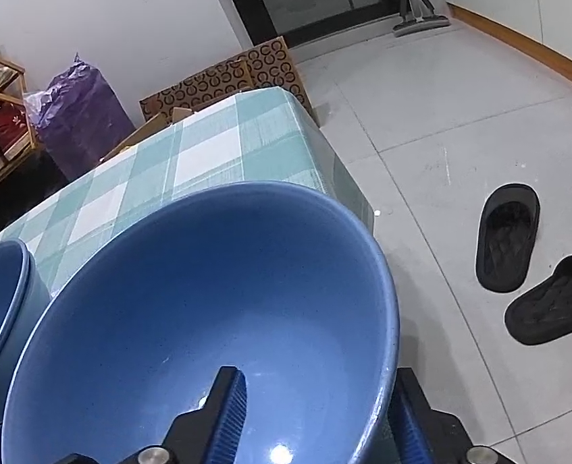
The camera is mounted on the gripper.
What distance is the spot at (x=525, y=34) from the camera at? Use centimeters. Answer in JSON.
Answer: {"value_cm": 117.6}
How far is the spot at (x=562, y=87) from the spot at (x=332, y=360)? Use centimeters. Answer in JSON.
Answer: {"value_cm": 132.4}
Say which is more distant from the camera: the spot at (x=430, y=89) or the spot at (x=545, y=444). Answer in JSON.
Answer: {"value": "spot at (x=430, y=89)"}
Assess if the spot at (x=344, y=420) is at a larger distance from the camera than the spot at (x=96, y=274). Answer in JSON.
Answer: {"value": false}
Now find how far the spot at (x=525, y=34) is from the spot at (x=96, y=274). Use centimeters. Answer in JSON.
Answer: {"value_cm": 154.2}
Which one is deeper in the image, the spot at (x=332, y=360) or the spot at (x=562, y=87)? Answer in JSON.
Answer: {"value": "spot at (x=562, y=87)"}
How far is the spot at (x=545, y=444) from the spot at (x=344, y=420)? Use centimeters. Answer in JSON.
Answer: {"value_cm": 52.8}
